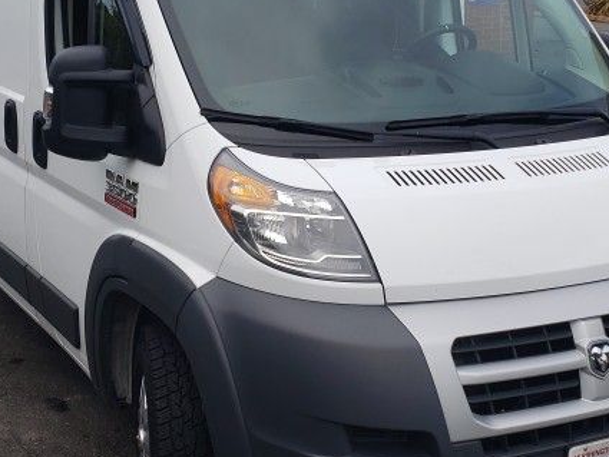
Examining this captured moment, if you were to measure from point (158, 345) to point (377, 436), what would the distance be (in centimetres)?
83

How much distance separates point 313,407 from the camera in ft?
10.5

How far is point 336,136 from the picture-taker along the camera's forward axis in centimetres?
354

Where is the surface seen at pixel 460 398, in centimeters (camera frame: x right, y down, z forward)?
(42, 45, 317)

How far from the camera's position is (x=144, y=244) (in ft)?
12.2

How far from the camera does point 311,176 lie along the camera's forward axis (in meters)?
3.33

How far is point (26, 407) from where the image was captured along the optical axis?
5.08 meters

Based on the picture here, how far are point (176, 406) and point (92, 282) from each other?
0.69 metres

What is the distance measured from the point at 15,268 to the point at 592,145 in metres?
2.58

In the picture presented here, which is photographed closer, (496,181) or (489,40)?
(496,181)

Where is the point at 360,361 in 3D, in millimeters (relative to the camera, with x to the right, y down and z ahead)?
(148, 354, 3152)

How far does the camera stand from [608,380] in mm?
3326

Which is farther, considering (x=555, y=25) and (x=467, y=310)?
(x=555, y=25)

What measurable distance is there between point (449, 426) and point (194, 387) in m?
0.84

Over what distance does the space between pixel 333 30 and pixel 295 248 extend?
0.96 meters

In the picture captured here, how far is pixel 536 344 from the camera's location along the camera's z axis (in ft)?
10.8

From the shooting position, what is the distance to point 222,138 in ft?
11.3

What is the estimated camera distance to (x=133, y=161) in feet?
12.4

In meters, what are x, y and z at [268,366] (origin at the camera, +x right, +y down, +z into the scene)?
(-0.10, 0.38, 3.22)

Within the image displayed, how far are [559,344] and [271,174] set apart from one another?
3.07ft

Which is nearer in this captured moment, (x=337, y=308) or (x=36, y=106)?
(x=337, y=308)
